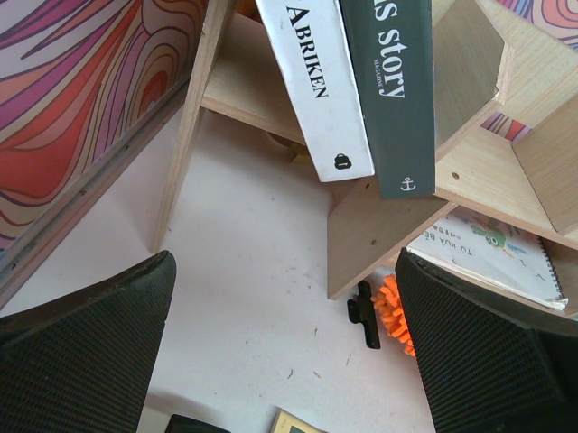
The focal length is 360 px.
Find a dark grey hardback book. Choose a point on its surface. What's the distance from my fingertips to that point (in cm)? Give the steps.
Where the fingertips would meet: pixel (284, 258), depth ≈ 14.9 cm
Dark grey hardback book: pixel (388, 31), depth ≈ 16.8 cm
Ahead = object depth - fingertip depth = 16.8 - 14.9 = 1.9 cm
Right of the fingertips ≈ 4.9 cm
Down from the fingertips ≈ -10.6 cm
Straight-line distance = √(ahead² + right² + down²) = √(1.9² + 4.9² + (-10.6)²) = 11.8 cm
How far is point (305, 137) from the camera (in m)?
0.22
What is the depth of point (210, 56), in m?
0.24
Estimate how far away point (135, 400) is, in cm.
11.1
